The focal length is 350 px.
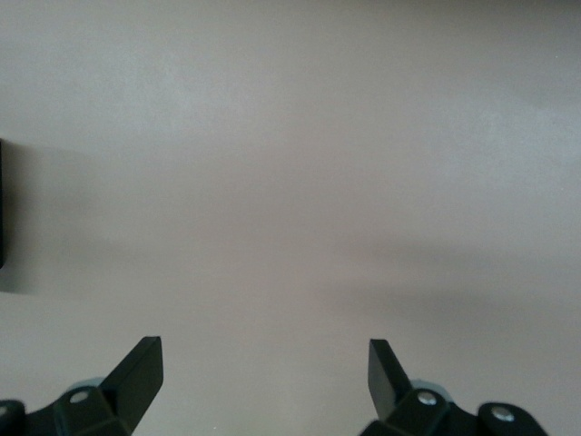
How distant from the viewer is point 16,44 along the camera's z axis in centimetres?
52.2

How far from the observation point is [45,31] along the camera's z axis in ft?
1.697

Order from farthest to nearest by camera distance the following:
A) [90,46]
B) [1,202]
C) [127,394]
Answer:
[1,202] > [90,46] > [127,394]

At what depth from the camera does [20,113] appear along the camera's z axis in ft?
1.772

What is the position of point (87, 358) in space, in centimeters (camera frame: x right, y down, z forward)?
(-36.1, 24.4, 61.2)

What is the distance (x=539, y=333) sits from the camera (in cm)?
57.0

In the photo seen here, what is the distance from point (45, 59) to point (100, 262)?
1.057 feet

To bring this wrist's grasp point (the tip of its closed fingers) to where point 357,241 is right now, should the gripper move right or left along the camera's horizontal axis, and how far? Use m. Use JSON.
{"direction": "right", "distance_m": 0.112}

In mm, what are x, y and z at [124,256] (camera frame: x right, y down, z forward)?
(-276, 61, 575)

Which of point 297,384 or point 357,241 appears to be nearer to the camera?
point 357,241

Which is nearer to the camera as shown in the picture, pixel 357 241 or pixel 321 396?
pixel 357 241

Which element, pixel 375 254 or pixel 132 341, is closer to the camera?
pixel 375 254

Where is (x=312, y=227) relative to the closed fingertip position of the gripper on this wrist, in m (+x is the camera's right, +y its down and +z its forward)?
(0.042, -0.047, 0.390)

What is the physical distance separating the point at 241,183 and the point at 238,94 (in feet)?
0.439

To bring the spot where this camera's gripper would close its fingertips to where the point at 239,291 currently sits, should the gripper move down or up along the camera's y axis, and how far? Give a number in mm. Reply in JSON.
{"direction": "down", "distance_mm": 58}

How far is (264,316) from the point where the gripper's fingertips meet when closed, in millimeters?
434

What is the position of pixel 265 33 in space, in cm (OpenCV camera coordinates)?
(-3.9, -26.9, 50.5)

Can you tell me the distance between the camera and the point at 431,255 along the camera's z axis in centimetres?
55.5

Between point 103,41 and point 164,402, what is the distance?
603mm

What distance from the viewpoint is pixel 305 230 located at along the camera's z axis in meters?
0.555

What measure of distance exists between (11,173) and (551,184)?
844 mm

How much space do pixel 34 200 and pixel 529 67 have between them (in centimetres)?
78.4

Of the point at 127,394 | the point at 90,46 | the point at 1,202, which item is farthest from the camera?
the point at 1,202

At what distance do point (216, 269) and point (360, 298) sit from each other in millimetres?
240

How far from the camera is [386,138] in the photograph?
0.525 m

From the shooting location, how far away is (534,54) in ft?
1.627

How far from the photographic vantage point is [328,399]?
1.990ft
